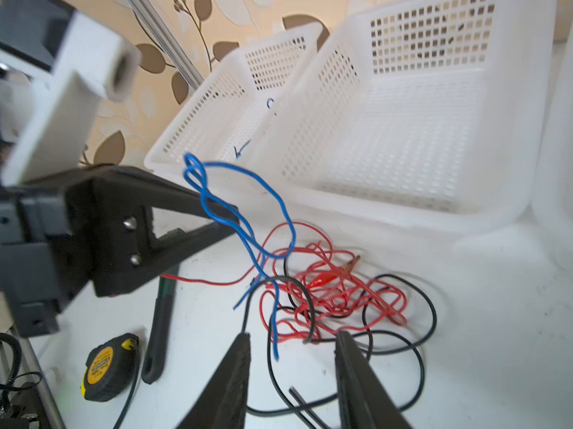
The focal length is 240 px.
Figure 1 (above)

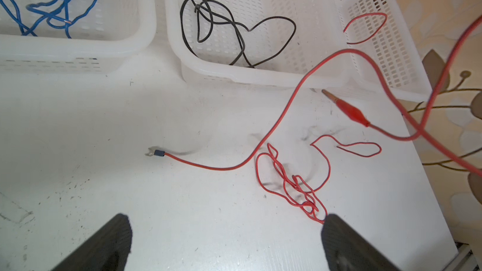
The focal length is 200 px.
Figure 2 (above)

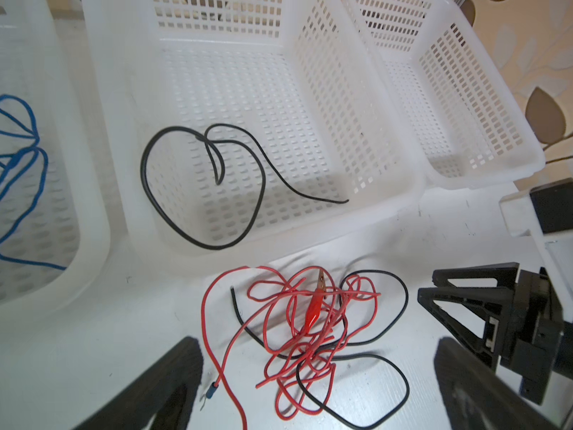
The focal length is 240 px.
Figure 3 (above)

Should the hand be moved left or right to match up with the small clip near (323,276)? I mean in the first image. The answer is right.
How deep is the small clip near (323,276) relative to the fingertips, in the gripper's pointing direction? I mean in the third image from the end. That'd be 5.7 inches.
